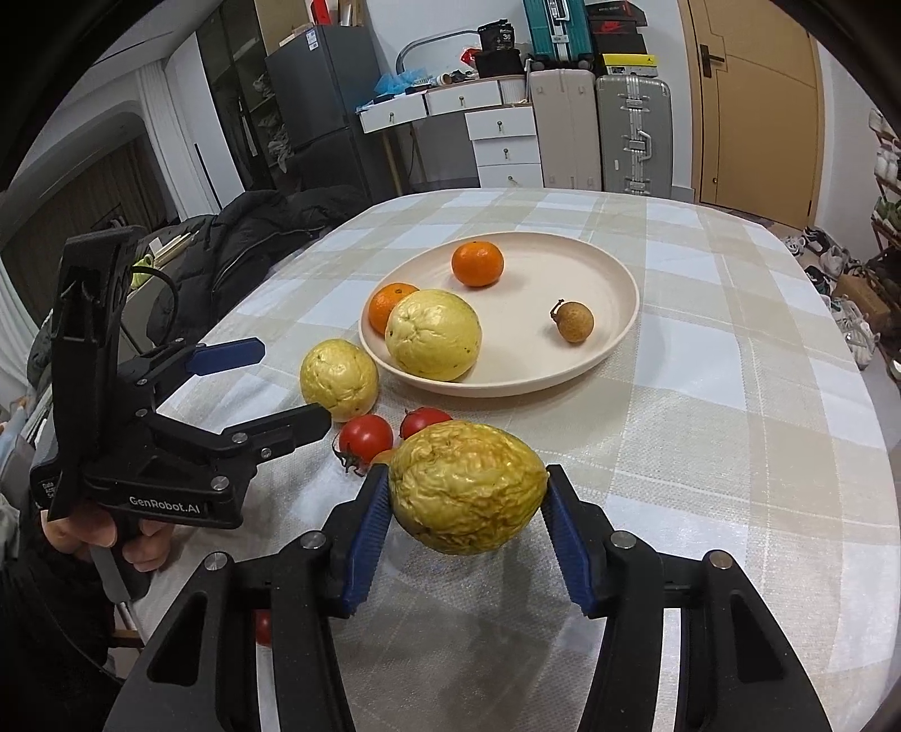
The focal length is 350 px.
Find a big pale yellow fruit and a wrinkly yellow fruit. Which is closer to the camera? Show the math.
Big pale yellow fruit: pixel (433, 334), depth ≈ 18.1 cm
Wrinkly yellow fruit: pixel (467, 486), depth ≈ 9.8 cm
Compare the depths: 9.8 < 18.1
Answer: wrinkly yellow fruit
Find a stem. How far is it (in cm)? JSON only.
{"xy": [554, 312], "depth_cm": 21.7}
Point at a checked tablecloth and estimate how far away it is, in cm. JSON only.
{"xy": [732, 450], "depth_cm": 14.7}
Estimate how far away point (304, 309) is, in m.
0.32
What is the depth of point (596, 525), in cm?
8.2
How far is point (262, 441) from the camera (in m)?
0.13
